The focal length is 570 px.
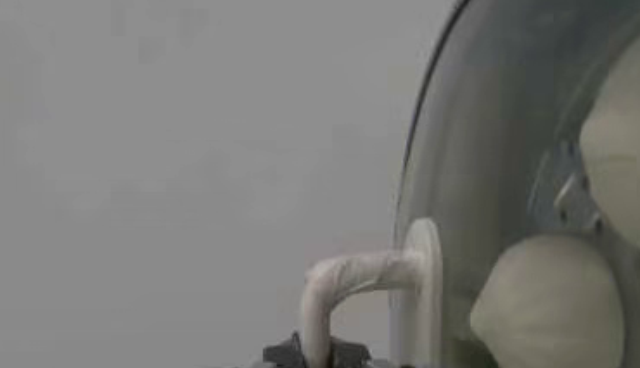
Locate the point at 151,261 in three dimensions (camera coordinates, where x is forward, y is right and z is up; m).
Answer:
(0.443, -0.135, -0.062)

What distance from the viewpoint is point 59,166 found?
43.1 centimetres

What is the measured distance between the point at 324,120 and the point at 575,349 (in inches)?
11.15

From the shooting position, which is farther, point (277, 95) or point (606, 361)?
point (277, 95)

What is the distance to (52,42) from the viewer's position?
1.409 feet

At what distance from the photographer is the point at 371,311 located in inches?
18.50

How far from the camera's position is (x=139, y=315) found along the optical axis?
1.456ft

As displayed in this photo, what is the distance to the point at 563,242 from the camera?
24.4cm

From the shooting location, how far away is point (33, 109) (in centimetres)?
42.8

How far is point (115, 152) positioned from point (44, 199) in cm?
6.7

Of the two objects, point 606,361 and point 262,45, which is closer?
point 606,361

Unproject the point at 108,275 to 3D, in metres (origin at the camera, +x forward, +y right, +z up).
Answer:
(0.439, -0.169, -0.073)

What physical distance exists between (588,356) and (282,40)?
32.3 centimetres

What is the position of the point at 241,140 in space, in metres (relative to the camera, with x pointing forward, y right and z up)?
(0.450, -0.063, 0.034)

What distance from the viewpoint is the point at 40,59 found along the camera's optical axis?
1.405ft

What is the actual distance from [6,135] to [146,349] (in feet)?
0.660

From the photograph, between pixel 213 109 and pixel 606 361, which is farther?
pixel 213 109

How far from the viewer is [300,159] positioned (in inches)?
17.99

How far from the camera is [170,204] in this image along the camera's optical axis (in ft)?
1.454

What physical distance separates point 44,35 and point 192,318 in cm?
24.9

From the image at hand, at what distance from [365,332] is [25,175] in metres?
0.301
